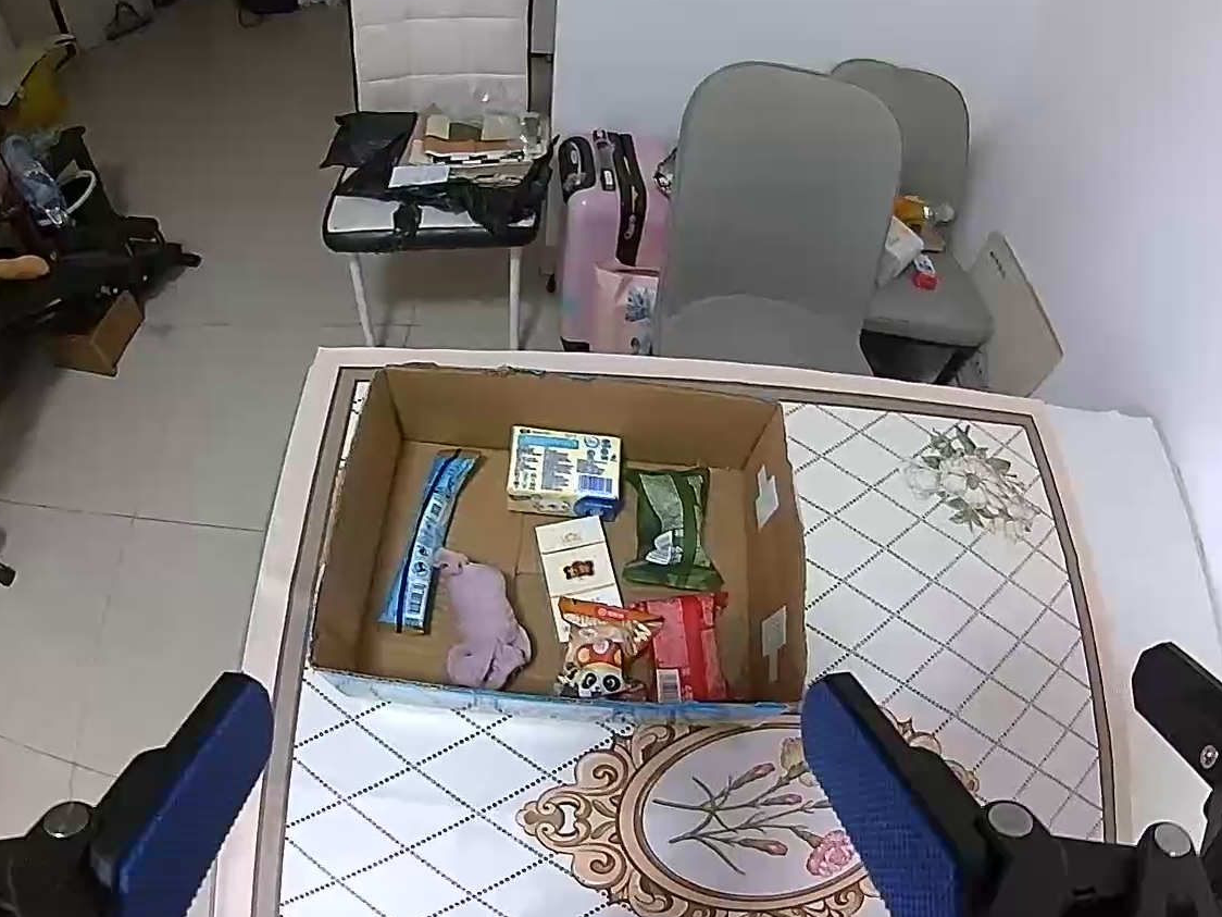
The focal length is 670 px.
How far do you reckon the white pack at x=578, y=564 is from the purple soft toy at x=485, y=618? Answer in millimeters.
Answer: Approximately 98 mm
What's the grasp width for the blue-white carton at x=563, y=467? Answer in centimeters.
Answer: Approximately 9.7 cm
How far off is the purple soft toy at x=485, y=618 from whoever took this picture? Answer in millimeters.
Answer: Approximately 499 mm
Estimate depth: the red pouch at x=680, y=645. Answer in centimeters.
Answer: Approximately 49.8 cm
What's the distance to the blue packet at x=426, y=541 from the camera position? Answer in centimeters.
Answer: Approximately 54.4 cm
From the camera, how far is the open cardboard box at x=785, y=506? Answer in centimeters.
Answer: Approximately 49.8 cm
